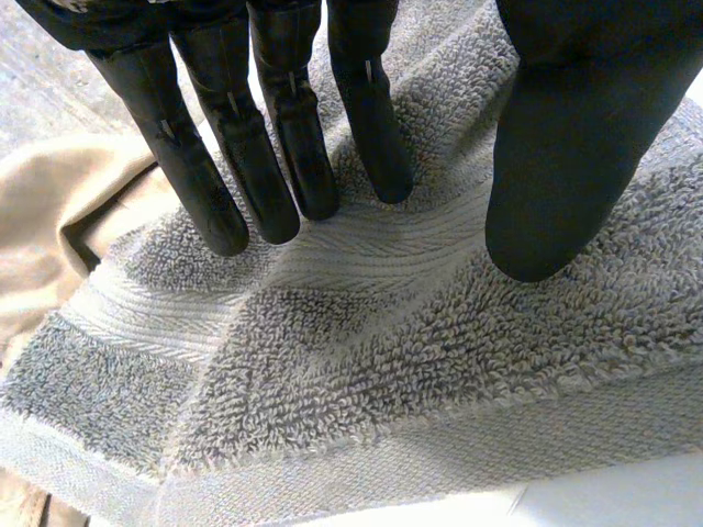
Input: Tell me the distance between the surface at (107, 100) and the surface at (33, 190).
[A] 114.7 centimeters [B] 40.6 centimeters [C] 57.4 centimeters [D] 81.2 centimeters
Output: [B]
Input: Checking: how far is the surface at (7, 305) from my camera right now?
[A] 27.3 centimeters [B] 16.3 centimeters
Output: [A]
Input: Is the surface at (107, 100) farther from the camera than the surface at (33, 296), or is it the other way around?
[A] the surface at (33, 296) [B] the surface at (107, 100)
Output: [B]
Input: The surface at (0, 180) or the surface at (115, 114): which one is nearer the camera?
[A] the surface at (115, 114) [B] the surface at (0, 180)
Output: [B]
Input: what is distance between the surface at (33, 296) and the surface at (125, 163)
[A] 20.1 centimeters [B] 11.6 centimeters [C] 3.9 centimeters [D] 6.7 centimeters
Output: [B]
